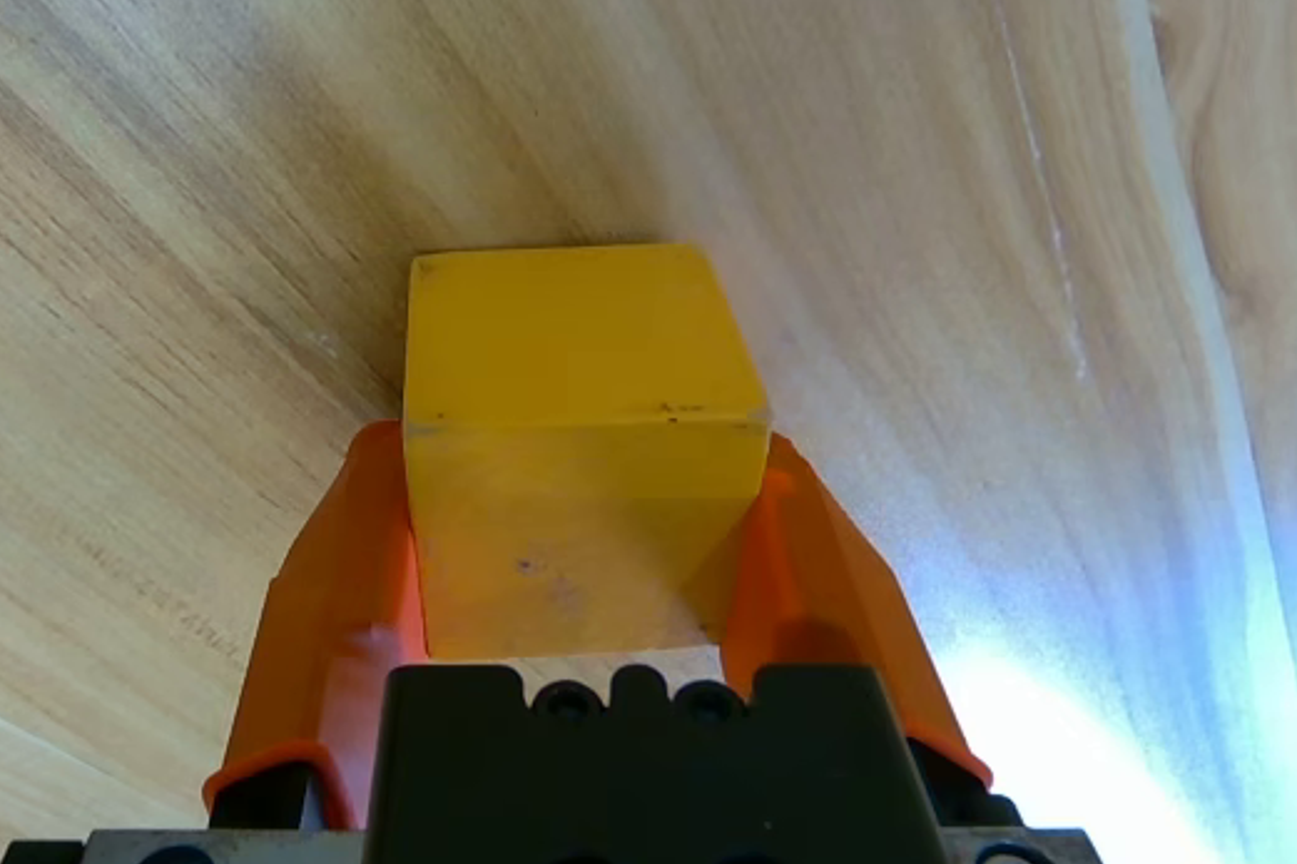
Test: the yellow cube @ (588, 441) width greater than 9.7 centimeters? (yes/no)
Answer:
No.
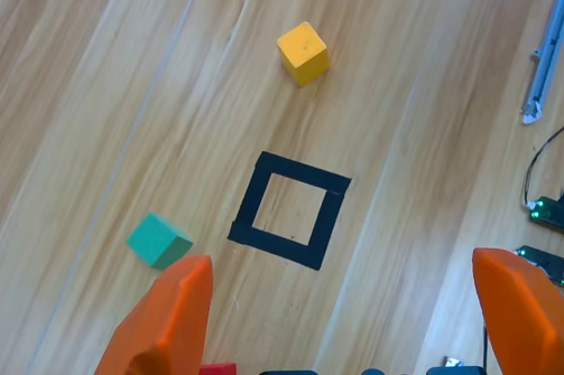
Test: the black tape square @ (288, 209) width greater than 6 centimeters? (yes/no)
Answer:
Yes.
